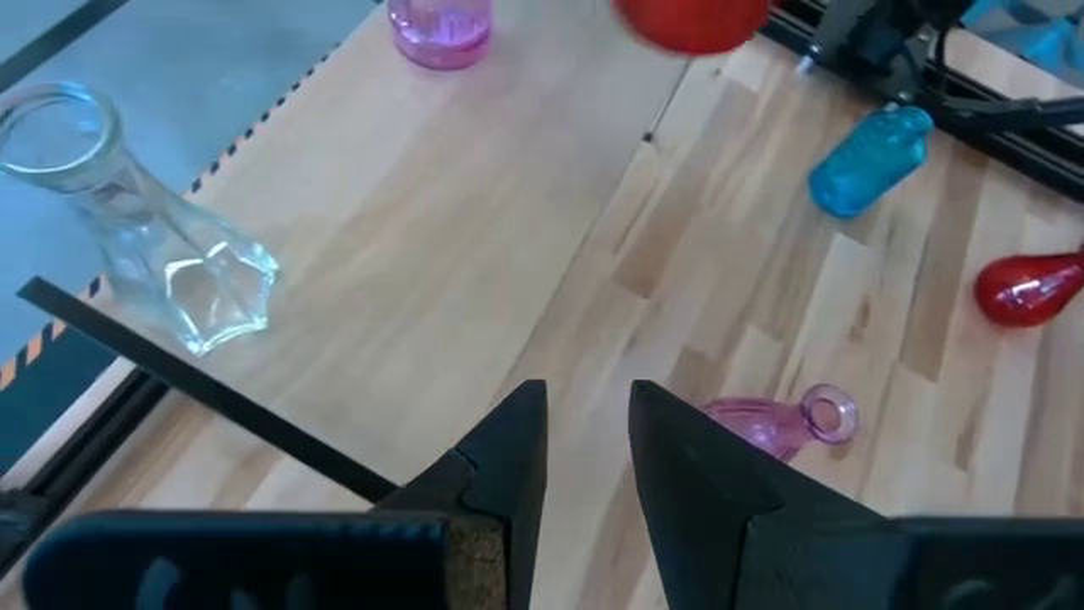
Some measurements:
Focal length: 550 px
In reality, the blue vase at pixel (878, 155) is 62 millimetres wide.
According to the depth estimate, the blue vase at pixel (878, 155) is 485 millimetres from the camera.
